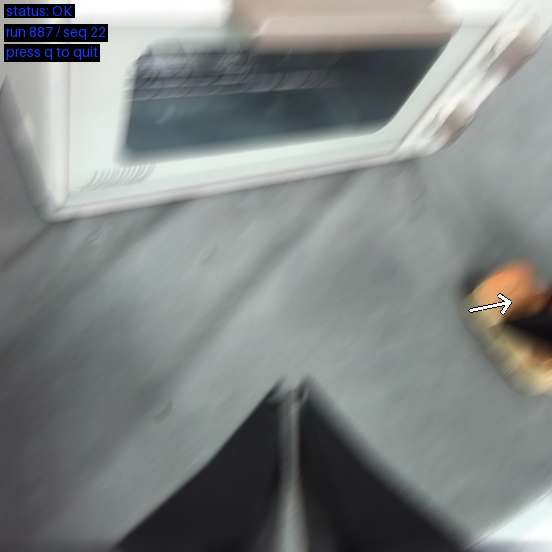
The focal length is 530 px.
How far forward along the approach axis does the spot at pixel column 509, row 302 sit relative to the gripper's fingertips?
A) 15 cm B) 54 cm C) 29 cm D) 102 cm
C)

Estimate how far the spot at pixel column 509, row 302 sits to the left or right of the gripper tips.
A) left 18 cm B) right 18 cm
B)

